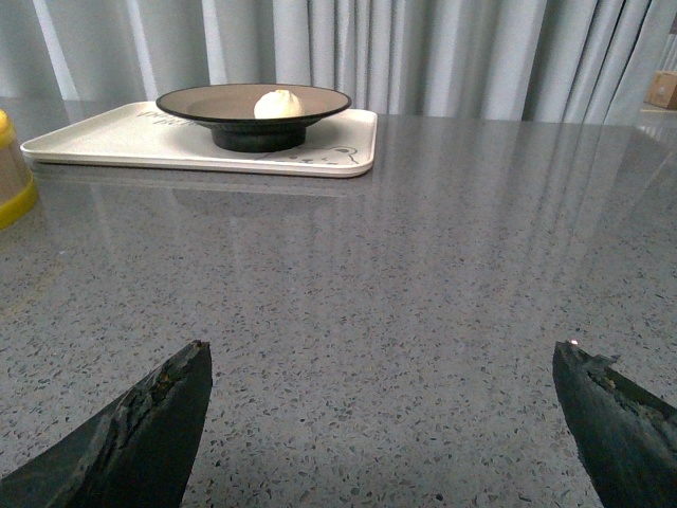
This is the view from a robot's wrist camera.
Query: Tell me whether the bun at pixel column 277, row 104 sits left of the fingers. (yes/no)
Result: yes
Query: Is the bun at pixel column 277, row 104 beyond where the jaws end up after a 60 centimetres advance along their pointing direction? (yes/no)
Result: no
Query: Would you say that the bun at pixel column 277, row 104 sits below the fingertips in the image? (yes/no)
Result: no
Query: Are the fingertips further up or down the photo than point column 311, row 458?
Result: up
